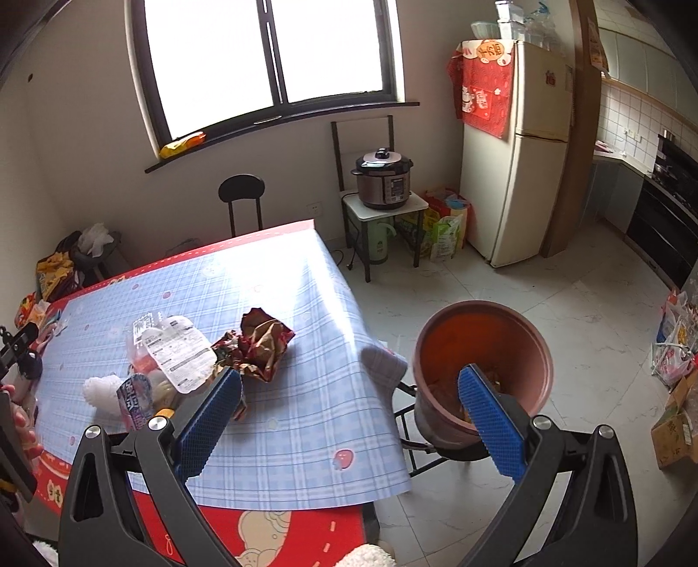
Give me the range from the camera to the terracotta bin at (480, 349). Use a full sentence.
The terracotta bin at (480, 349) is at a depth of 21 inches.
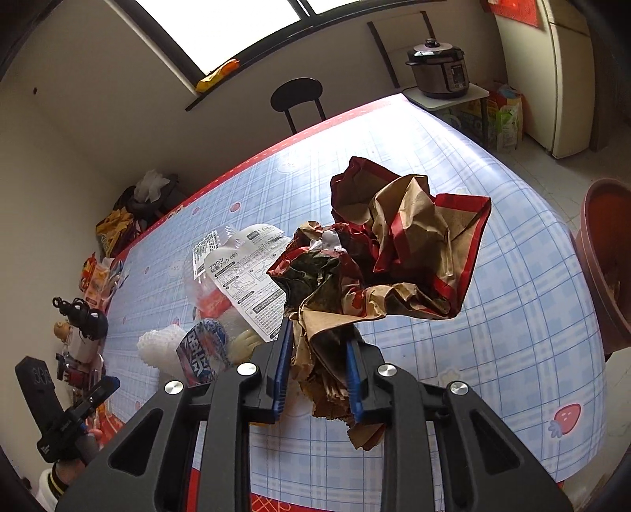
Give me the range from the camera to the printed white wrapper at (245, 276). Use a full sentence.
The printed white wrapper at (245, 276) is at a depth of 11 inches.
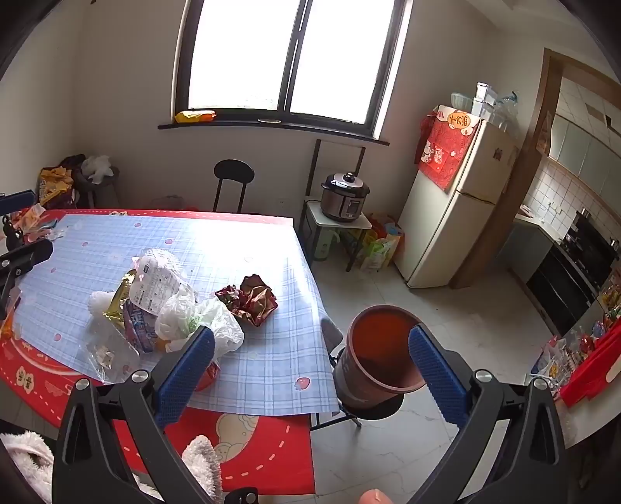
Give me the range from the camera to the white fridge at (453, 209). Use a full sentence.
The white fridge at (453, 209) is at a depth of 52 inches.
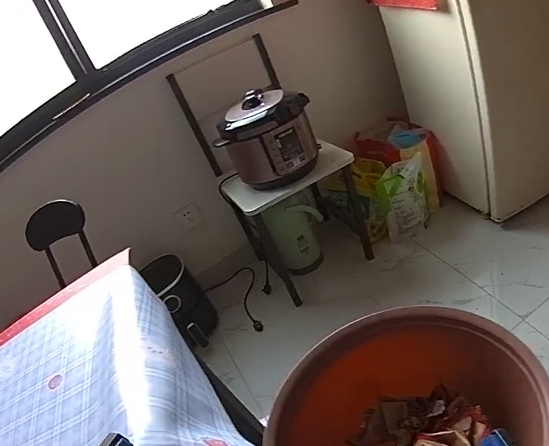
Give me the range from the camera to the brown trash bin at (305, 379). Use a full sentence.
The brown trash bin at (305, 379) is at a depth of 16 inches.
